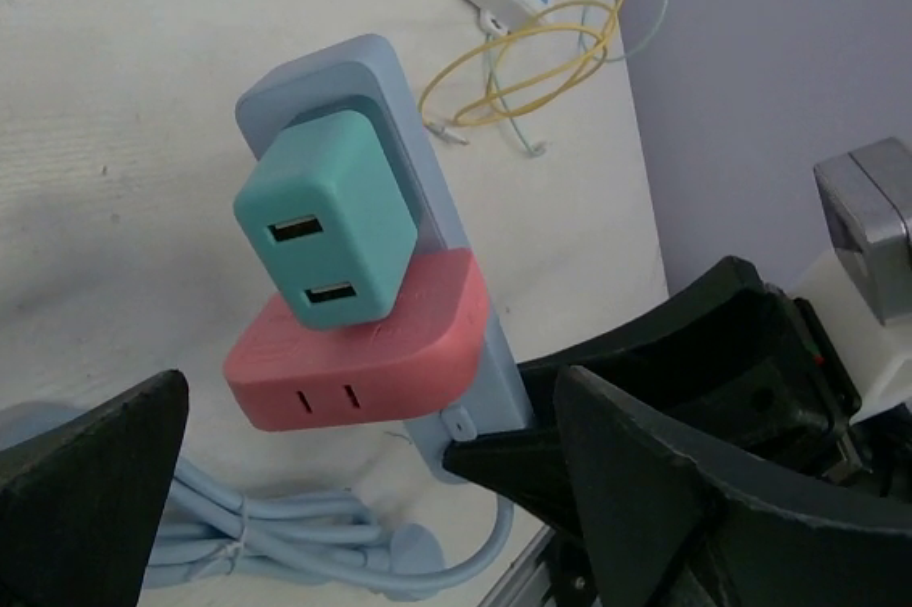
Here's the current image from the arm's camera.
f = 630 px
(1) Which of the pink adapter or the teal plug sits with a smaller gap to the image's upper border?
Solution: the teal plug
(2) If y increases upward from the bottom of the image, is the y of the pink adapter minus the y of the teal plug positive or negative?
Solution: negative
